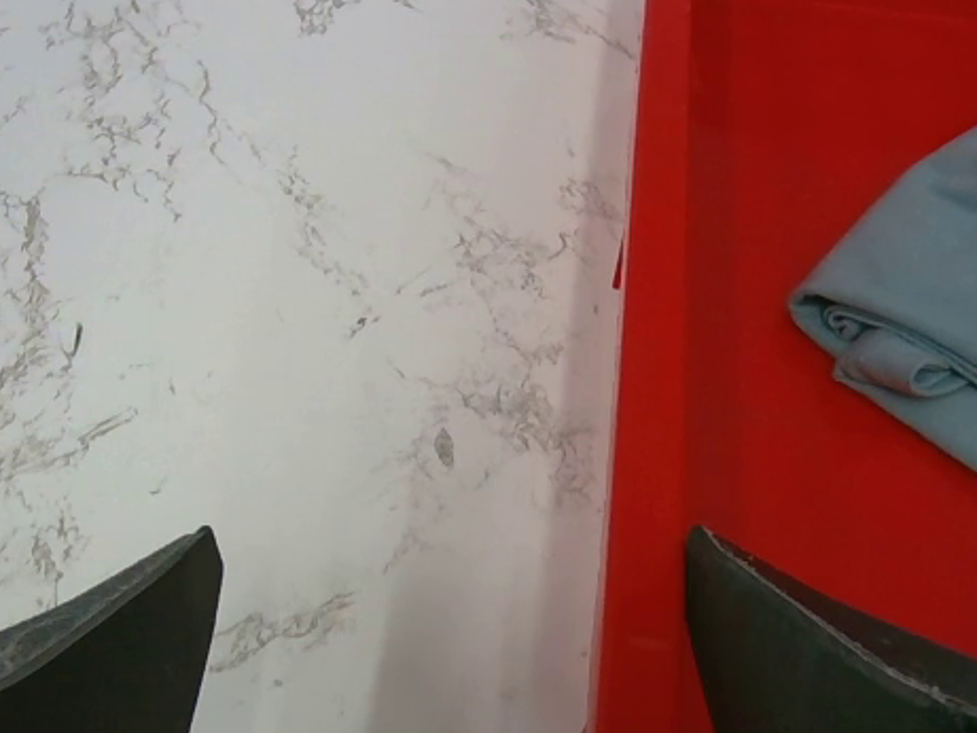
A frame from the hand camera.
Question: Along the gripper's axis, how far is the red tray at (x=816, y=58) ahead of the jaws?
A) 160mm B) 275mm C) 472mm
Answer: B

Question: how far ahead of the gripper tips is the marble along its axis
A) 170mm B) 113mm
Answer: A

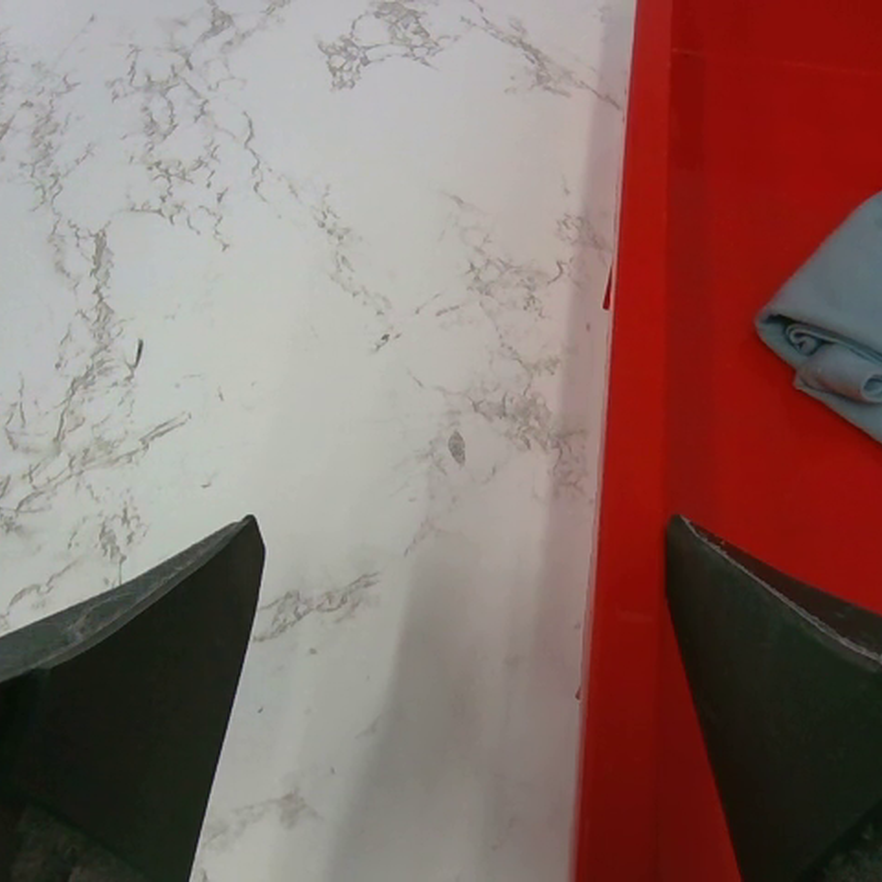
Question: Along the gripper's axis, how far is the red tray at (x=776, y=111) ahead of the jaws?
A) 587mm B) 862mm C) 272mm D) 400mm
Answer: C

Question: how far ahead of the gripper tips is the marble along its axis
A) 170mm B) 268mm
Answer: A

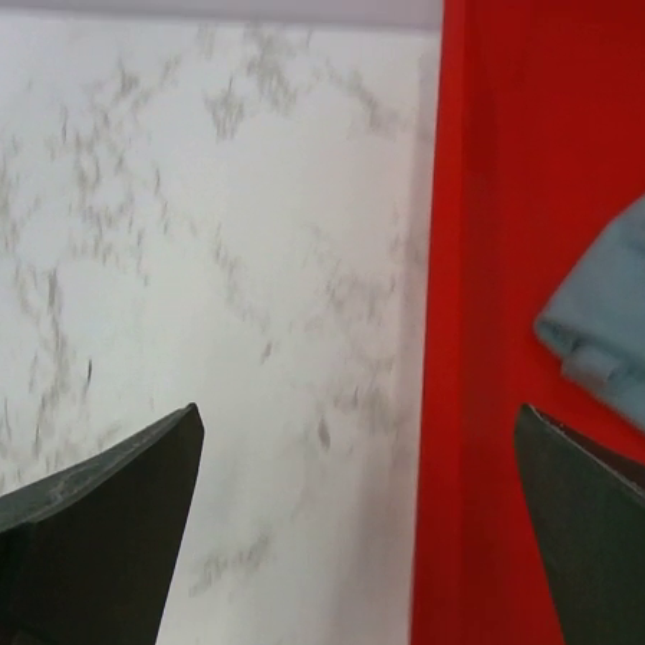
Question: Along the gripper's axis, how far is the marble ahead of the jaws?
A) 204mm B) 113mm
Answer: A

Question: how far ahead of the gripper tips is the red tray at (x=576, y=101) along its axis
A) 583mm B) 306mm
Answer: B

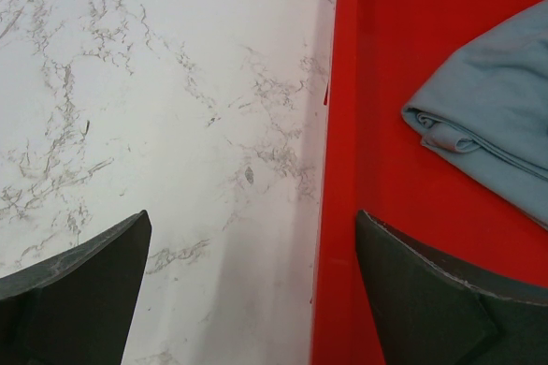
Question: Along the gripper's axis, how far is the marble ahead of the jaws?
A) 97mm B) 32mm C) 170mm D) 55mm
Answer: C

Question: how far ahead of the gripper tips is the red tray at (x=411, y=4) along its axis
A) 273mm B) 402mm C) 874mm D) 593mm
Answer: A

